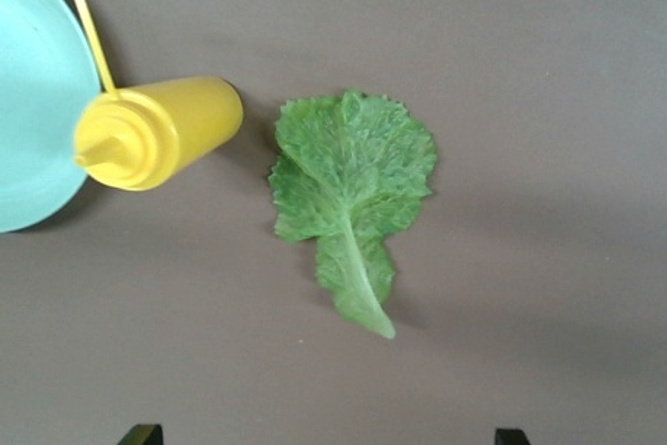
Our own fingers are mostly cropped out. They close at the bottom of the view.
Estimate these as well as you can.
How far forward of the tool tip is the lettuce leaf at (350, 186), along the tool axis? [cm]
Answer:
23.2 centimetres
